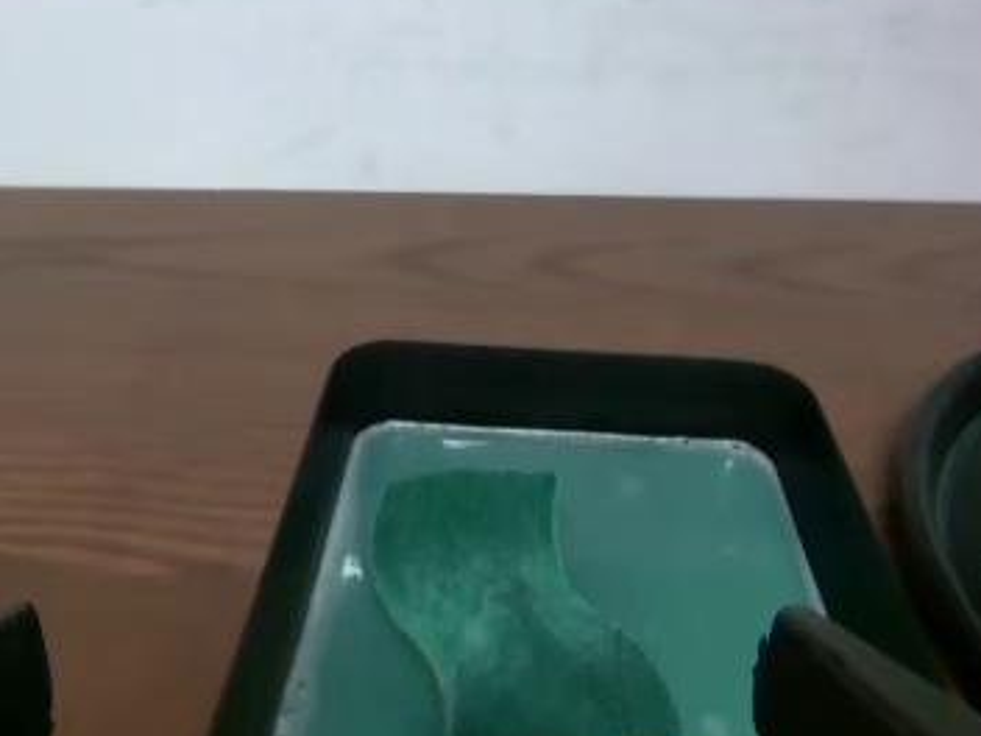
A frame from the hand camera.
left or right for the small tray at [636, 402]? right
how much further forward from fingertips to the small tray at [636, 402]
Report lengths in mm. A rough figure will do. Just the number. 255
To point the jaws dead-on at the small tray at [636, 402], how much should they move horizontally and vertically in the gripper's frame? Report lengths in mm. right 96; down 119
